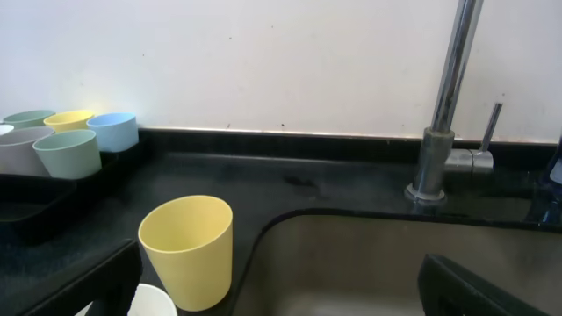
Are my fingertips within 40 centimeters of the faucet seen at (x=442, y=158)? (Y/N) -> Y
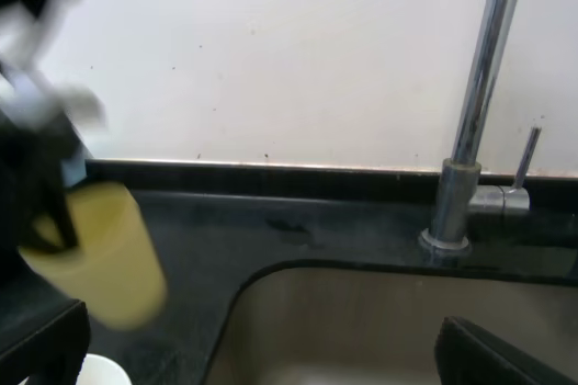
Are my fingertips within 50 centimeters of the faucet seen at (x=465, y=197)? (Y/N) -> Y
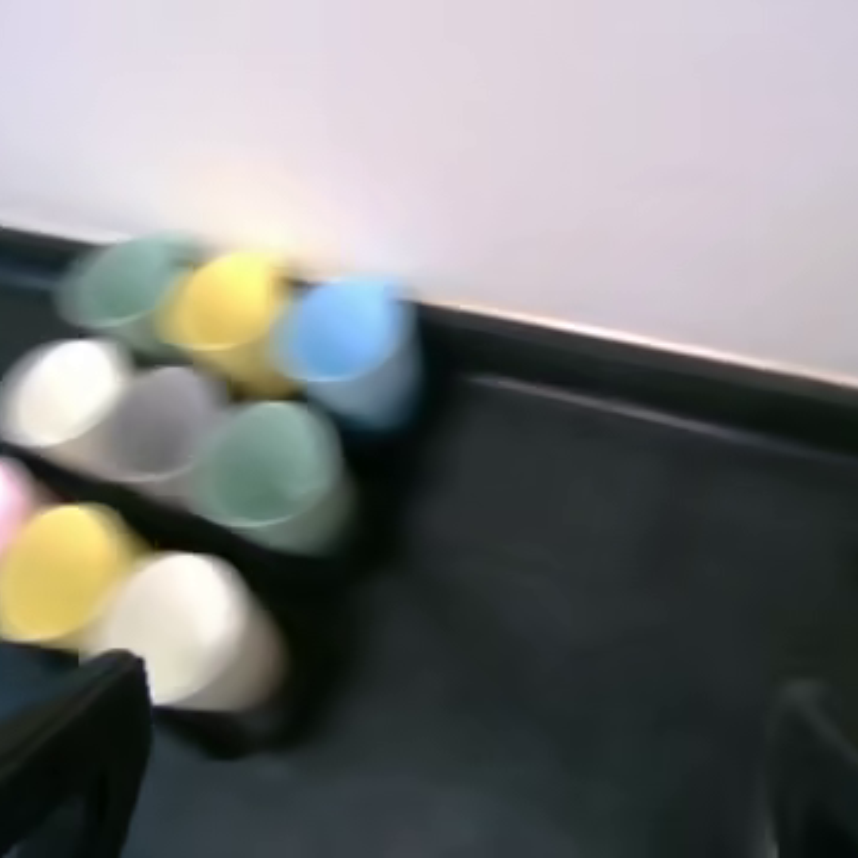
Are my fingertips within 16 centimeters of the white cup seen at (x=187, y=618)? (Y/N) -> N
